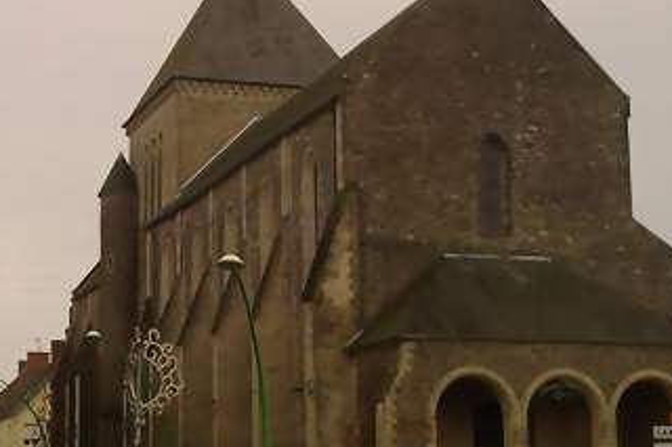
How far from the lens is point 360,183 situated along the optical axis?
4164cm

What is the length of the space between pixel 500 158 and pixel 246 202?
34.4 feet

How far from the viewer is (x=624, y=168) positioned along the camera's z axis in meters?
45.0

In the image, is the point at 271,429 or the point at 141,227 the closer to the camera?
the point at 271,429

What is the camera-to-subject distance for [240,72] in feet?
207

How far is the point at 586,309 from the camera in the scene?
39674mm

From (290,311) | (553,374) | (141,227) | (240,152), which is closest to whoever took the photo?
(553,374)

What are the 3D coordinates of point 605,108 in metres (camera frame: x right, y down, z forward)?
(8.40, -3.61, 45.19)

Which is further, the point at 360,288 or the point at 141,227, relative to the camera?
the point at 141,227

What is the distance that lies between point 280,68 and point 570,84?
2131cm

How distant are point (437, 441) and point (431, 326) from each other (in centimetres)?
373

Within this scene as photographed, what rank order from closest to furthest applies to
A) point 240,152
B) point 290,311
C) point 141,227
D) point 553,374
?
point 553,374 < point 290,311 < point 240,152 < point 141,227

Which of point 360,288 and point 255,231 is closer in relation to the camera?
point 360,288

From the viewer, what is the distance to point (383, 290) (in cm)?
4105

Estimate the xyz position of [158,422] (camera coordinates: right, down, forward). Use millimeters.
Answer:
(-7118, 8028, 56304)

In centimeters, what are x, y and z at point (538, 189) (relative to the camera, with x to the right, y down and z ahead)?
(614, -102, 4374)

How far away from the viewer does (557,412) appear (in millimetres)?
40125

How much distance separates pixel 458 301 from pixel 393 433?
470cm

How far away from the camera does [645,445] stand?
1591 inches

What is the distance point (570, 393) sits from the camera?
39180mm

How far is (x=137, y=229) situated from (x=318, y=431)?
91.0 feet

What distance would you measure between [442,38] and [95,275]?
3433 centimetres

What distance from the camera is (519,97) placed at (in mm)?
44084
